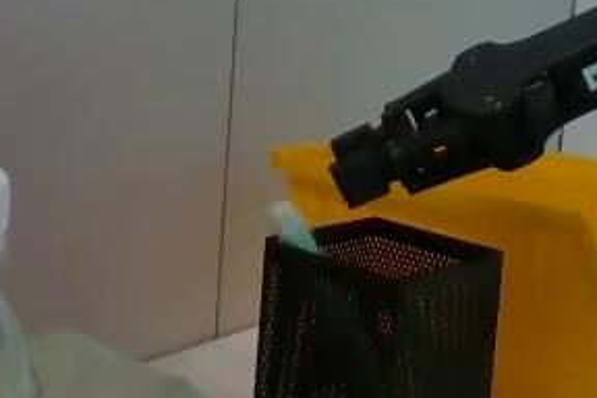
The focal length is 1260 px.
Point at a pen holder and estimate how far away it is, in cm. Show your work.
Location: (378, 318)
Edges: (257, 379), (490, 397)
Apparent span = sqrt((490 - 257)**2 + (397 - 379)**2) = 234 px
Actual span ~ 9.6 cm
Distance = focal length * actual span / apparent span = 1260 * 9.6 / 234 = 51.7 cm
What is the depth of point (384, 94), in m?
0.823
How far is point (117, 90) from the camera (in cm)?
62.9
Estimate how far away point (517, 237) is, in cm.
57.2
